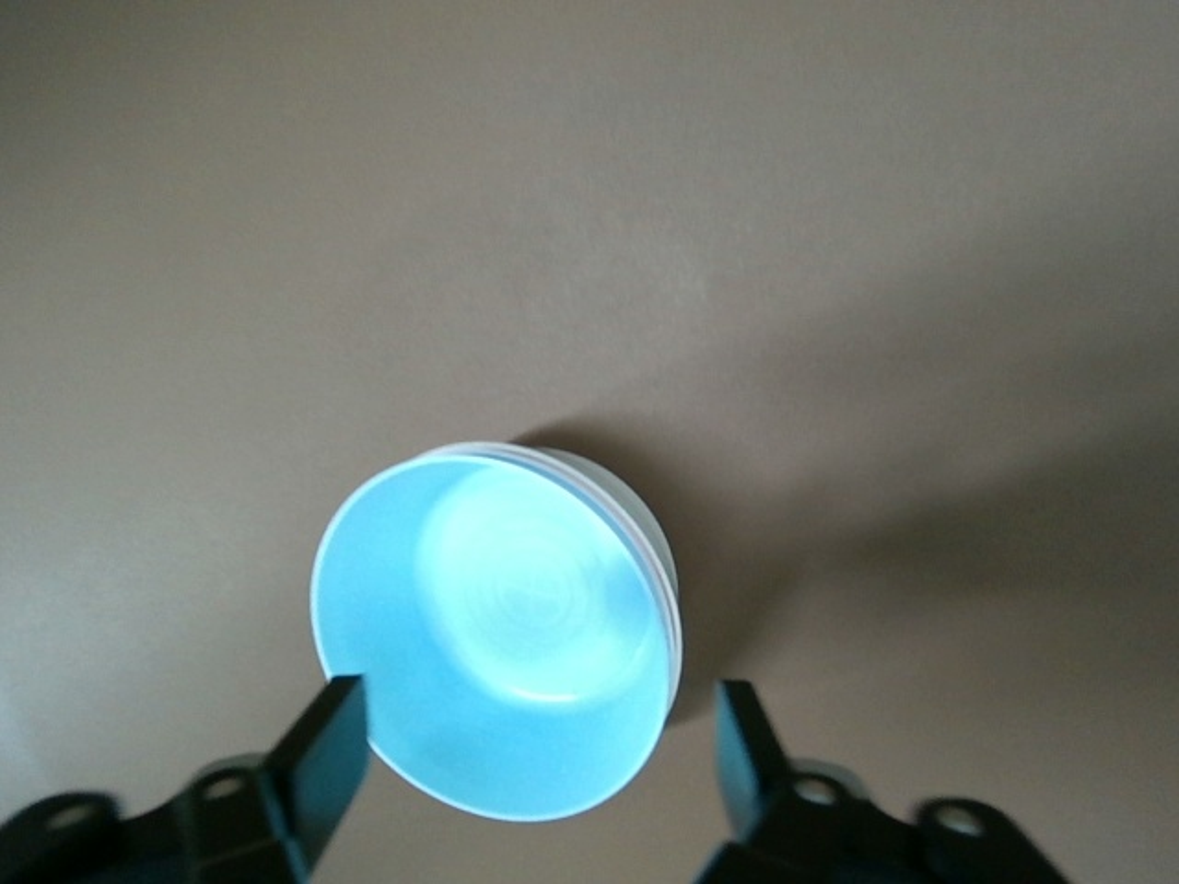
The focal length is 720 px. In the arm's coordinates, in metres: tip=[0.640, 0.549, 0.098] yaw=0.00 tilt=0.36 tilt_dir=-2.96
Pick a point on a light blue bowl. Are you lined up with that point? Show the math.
Light blue bowl: at (492, 581)
Where the gripper would land: (644, 581)
Gap right in the image ≈ -0.056 m
Gap up in the image ≈ -0.006 m
Image right, in the arm's axes = (cos(yaw), sin(yaw)) = (cos(0.00), sin(0.00)) = (1.000, 0.000)
Image up, in the arm's axes = (-sin(yaw), cos(yaw)) = (0.000, 1.000)
Move = gap right * image right + gap up * image up = -0.056 * (1.000, 0.000) + (-0.006) * (0.000, 1.000) = (-0.056, -0.006) m
New position = tip + move = (0.640, 0.549) + (-0.056, -0.006) = (0.584, 0.543) m
Distance to move = sqrt((-0.056)^2 + (-0.006)^2) = 0.056 m
Lined up (within 0.02 m)? 0.056 >= 0.02, so no
